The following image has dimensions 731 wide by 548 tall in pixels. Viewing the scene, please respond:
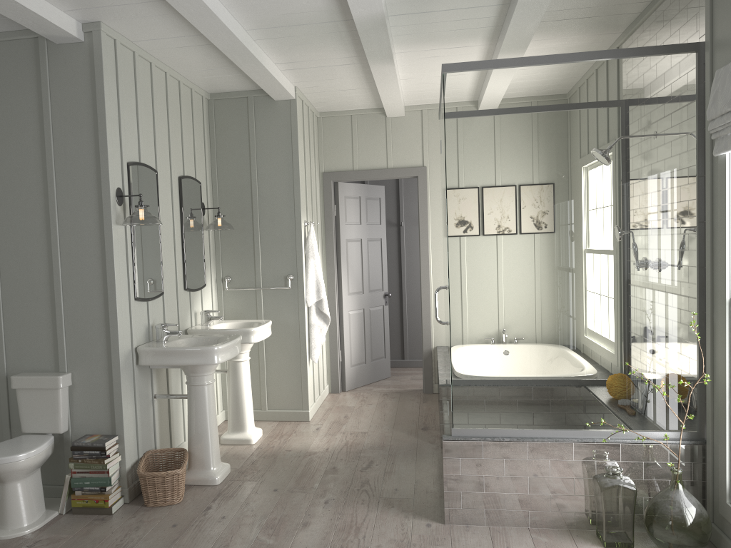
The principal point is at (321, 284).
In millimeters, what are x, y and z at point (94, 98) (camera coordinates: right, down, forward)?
(-1294, -1061, 3603)

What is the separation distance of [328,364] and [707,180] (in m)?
4.01

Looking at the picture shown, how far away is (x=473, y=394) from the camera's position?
3.26 m

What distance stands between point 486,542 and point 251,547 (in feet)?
3.77

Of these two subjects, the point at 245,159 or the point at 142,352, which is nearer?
the point at 142,352

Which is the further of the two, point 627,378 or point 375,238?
point 375,238

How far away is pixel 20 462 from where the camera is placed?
333 centimetres

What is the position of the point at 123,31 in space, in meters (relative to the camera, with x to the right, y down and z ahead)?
(-1.17, -1.49, 3.74)

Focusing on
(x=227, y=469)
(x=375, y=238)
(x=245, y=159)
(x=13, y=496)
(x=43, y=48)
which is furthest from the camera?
(x=375, y=238)

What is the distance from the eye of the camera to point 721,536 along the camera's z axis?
9.45 feet

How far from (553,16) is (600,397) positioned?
2.23 metres

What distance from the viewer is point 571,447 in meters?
3.15

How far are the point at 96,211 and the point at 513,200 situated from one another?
232cm

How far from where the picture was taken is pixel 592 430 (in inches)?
124

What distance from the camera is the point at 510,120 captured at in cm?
314

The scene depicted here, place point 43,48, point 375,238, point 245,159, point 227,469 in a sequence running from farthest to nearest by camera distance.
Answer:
1. point 375,238
2. point 245,159
3. point 227,469
4. point 43,48

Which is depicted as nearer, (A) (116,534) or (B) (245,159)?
(A) (116,534)

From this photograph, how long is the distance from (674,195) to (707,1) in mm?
881

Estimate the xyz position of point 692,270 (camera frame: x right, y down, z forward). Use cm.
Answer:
(179, -6, 304)

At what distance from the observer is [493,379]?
323cm

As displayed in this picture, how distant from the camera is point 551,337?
125 inches

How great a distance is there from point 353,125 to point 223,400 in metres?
2.88

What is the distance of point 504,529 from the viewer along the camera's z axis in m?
3.21
